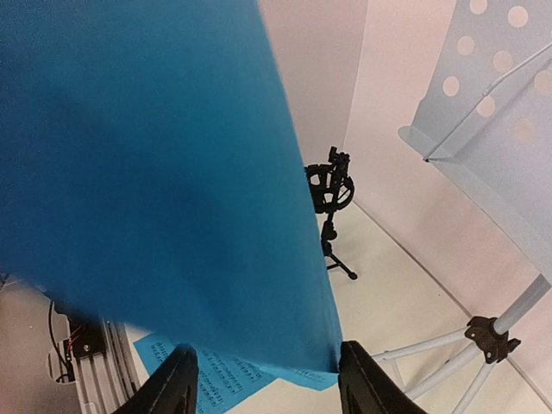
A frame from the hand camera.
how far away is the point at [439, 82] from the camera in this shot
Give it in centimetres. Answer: about 23.8 centimetres
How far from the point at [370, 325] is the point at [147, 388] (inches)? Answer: about 23.7 inches
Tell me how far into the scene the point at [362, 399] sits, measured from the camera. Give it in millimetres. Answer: about 69 millimetres
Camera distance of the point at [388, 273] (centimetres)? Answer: about 68.4 centimetres
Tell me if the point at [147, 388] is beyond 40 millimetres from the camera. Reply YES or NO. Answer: YES
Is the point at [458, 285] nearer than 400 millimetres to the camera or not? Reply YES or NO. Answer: NO
